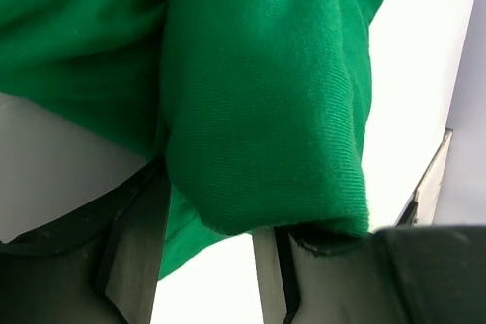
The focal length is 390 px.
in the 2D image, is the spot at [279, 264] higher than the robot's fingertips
no
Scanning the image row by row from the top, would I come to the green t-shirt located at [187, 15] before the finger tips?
yes
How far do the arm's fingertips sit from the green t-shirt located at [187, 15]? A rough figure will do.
6 centimetres
